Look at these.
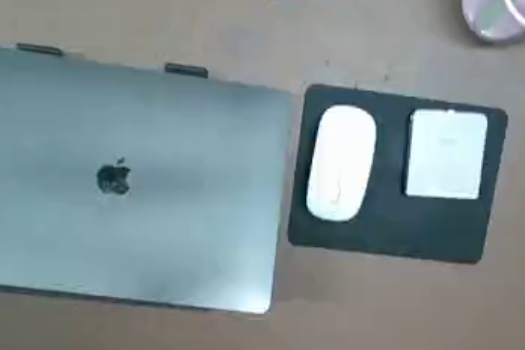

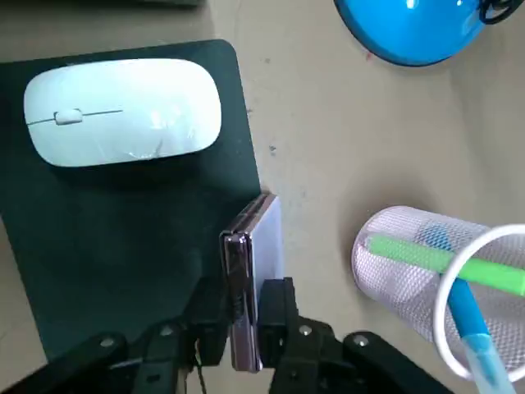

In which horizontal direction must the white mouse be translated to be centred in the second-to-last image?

left

